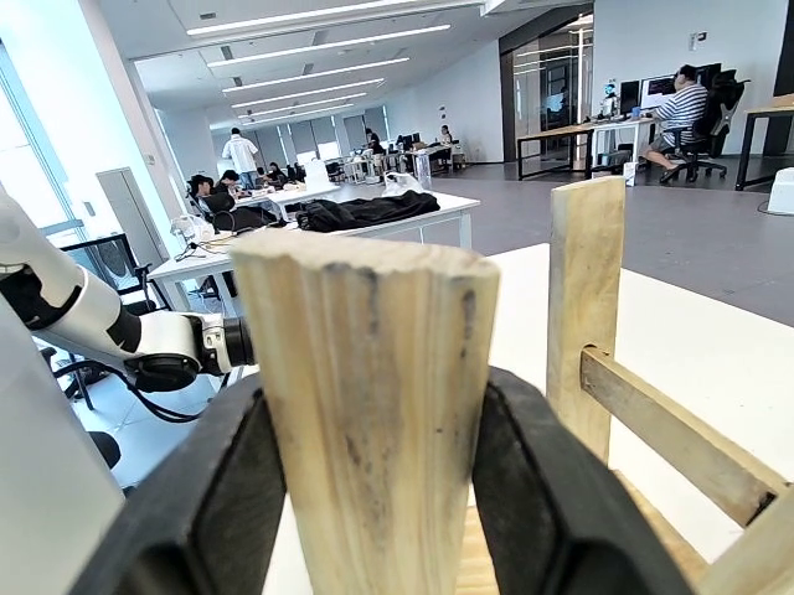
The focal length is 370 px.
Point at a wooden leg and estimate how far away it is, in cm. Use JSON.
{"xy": [586, 257], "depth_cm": 19.4}
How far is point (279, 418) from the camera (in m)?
0.07
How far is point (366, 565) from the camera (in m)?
0.09
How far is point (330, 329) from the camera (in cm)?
6.8
